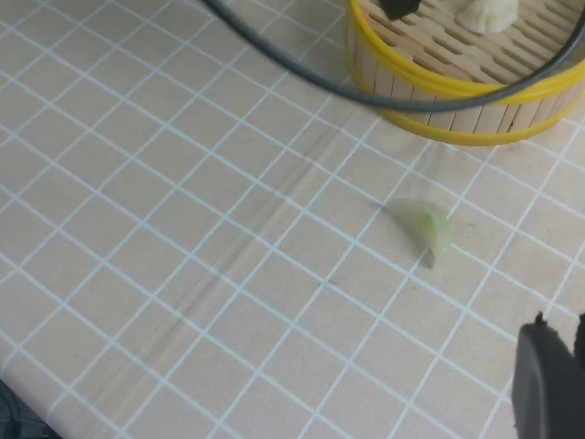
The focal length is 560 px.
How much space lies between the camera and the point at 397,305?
0.397 metres

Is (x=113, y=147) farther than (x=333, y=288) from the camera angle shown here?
Yes

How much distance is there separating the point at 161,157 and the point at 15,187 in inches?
4.57

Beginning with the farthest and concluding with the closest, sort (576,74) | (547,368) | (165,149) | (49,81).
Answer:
(49,81), (165,149), (576,74), (547,368)

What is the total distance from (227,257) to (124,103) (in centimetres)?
18.0

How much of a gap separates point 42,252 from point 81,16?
251 millimetres

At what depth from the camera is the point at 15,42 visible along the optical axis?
55.1 centimetres

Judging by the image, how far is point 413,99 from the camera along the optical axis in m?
0.438

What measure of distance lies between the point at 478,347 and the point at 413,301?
5.4cm

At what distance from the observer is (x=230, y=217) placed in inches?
17.41

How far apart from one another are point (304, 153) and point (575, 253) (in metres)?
0.226

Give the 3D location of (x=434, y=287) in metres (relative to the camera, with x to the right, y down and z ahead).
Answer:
(0.104, 0.050, 0.402)

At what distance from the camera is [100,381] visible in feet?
1.283

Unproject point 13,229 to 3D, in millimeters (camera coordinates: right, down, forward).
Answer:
(-213, 8, 453)

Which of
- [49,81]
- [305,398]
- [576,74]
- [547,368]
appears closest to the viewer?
[547,368]

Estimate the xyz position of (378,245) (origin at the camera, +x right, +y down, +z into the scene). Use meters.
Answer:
(0.066, 0.019, 0.421)

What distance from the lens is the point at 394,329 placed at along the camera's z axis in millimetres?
389

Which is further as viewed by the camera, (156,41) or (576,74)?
(156,41)

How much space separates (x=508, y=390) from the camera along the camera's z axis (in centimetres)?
36.2

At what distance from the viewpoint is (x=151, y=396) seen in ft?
1.256

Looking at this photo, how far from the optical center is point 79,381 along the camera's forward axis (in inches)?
15.44

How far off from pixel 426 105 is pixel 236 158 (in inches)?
6.29
